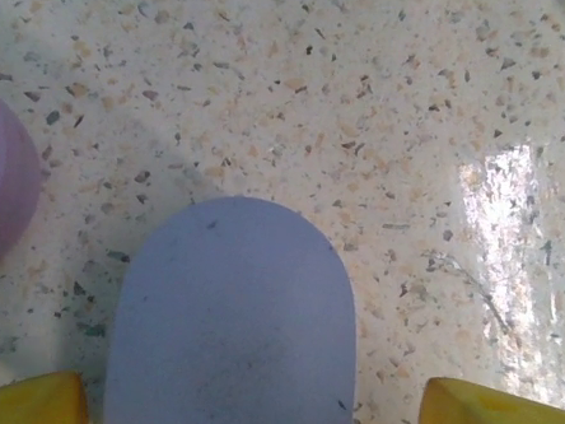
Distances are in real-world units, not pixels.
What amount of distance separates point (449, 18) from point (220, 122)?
61mm

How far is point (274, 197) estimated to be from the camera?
0.359ft

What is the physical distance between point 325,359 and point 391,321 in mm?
32

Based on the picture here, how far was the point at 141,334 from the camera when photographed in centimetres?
7.7

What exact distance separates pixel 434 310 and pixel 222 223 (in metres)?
0.054

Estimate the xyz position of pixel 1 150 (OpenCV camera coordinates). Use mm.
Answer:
(-48, -11, 82)

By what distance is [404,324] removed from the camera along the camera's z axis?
10.7 centimetres

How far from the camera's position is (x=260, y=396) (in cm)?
7.6

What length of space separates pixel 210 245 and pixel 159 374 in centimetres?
2.2

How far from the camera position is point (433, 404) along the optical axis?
0.088m

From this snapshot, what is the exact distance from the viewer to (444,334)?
10.8 centimetres

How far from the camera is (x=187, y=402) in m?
0.075

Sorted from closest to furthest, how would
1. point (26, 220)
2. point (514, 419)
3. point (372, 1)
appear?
point (514, 419), point (26, 220), point (372, 1)

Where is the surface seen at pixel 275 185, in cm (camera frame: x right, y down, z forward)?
(-0.2, -0.6, 11.0)

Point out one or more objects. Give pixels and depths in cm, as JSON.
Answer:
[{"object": "lilac case", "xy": [229, 363], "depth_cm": 7.6}]

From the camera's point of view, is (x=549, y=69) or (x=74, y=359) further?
(x=549, y=69)

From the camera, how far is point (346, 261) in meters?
0.109
